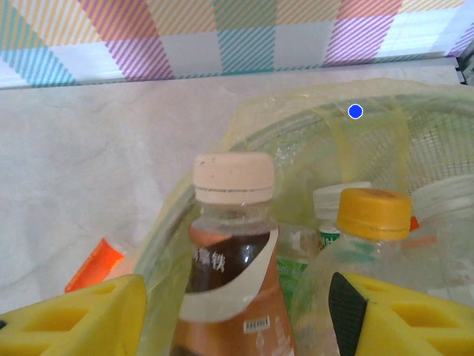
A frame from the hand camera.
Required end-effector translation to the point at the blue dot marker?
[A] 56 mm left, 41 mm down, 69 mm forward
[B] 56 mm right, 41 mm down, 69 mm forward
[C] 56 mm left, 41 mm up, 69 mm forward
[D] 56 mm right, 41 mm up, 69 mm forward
D
